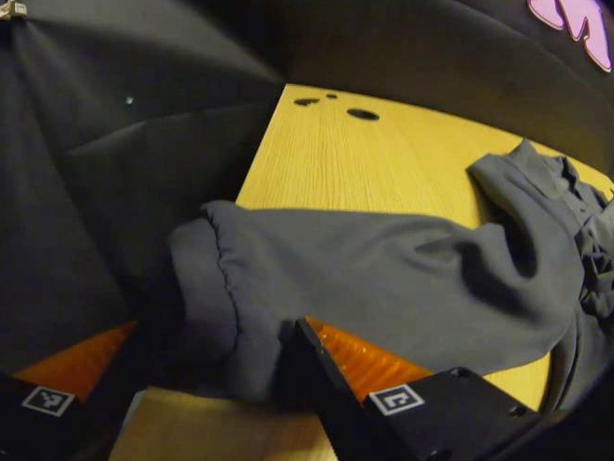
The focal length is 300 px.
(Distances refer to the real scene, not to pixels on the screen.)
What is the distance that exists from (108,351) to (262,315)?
3.00 inches

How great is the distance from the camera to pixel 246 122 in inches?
21.04

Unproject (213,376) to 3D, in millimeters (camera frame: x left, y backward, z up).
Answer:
(40, -129, -84)

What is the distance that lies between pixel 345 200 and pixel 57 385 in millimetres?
249

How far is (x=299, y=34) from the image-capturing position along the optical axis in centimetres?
42.2

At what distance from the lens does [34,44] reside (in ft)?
0.668

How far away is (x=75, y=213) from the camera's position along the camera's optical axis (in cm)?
36.7

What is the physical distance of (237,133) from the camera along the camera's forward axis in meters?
0.537

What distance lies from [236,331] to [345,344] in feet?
0.172

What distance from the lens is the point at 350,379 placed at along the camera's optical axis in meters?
0.099

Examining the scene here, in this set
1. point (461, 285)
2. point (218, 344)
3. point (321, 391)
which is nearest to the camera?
point (321, 391)

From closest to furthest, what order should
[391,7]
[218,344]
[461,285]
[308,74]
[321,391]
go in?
1. [321,391]
2. [218,344]
3. [461,285]
4. [391,7]
5. [308,74]

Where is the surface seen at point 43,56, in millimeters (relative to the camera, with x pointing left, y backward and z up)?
(355, -228, 284)

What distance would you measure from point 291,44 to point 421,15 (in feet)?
0.845

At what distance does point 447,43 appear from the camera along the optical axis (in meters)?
0.405

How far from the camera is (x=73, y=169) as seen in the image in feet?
1.140

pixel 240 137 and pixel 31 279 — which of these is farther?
pixel 240 137

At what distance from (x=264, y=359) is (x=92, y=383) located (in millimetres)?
81

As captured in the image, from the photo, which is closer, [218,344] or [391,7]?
[218,344]

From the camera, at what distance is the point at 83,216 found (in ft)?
1.255

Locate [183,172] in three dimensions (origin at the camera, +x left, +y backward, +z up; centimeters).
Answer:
(22.7, -51.2, 12.2)

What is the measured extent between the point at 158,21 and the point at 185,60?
9.7cm

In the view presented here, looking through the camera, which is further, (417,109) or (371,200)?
(417,109)
